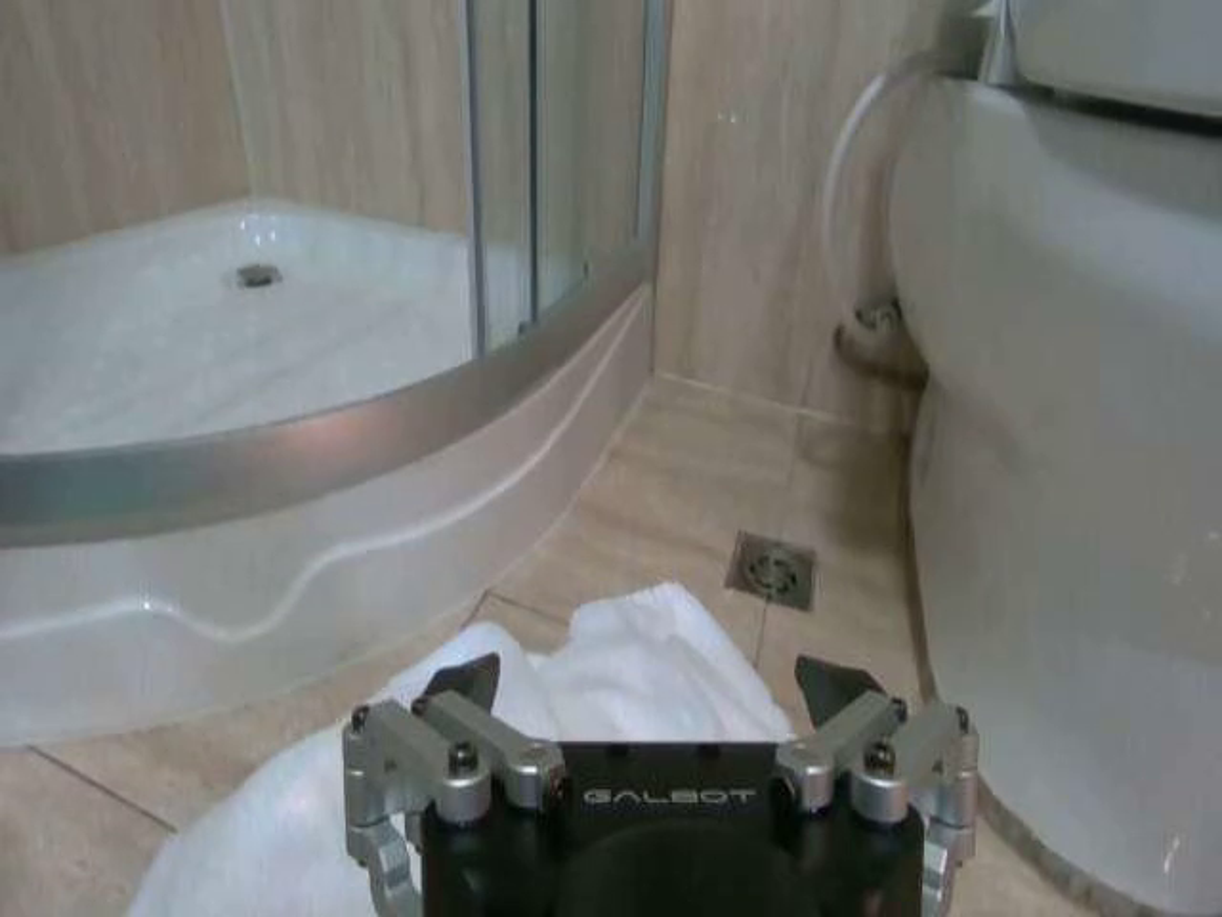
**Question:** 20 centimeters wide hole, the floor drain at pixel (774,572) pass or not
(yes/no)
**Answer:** Yes

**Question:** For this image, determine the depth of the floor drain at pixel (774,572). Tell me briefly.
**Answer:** The camera is separated from the floor drain at pixel (774,572) by 73.3 centimeters.

